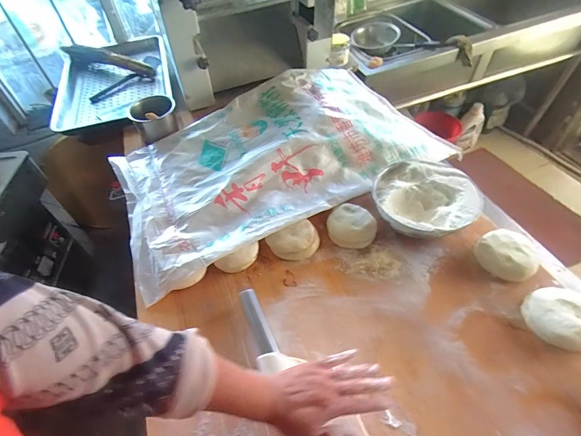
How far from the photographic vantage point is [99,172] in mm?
1548

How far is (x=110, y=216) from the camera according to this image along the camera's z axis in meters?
1.755

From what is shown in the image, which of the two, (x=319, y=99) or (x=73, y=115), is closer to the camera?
(x=319, y=99)

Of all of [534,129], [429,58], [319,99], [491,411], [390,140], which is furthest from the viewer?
[534,129]

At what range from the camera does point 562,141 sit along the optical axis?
2.152 meters

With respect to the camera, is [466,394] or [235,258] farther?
[235,258]

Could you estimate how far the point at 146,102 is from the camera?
981mm

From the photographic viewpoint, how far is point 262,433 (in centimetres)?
49.9

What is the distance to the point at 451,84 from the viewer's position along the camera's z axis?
1.619 m

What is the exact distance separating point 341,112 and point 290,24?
1.307 ft

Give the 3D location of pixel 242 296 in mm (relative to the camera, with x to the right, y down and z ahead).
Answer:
(-90, 145, 607)

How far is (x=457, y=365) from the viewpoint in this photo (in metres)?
0.569

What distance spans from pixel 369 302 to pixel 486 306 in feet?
0.646

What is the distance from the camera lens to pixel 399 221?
69.0 centimetres

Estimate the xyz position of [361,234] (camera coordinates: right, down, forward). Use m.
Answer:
(0.144, 0.034, 0.716)

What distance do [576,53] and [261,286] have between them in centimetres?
208.4

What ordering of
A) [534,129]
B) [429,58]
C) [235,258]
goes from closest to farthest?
[235,258] < [429,58] < [534,129]

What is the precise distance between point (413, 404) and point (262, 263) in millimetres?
353

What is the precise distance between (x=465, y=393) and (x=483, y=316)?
0.462ft

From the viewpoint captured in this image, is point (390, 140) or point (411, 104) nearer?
point (390, 140)

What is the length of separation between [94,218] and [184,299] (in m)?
1.459

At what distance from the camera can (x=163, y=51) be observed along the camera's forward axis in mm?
1401

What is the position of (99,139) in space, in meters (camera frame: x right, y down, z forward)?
(-0.652, -0.266, 1.066)
